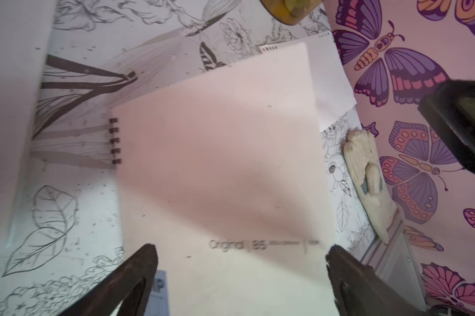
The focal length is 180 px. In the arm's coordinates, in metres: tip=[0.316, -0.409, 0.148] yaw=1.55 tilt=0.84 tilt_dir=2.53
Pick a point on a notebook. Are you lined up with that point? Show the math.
Notebook: at (335, 100)
Spot straight below the gripper: (184, 222)
Gap right in the picture: about 0.314 m
Gap up in the picture: about 0.221 m
Picture right, in the arm's axes = (cos(yaw), sin(yaw)) = (cos(1.55), sin(1.55)) = (0.021, 1.000)
Picture up, in the arm's axes = (-sin(yaw), cos(yaw)) = (-1.000, 0.021)
Move = gap right * picture right + gap up * picture up = 0.314 * (0.021, 1.000) + 0.221 * (-1.000, 0.021) = (-0.214, 0.319) m
Goal = tip + move = (0.316, -0.409) + (-0.214, 0.319) = (0.102, -0.090) m
Distance to move = sqrt((-0.214)^2 + 0.319^2) = 0.384 m
Lined up (within 0.02 m)? 0.384 >= 0.02, so no
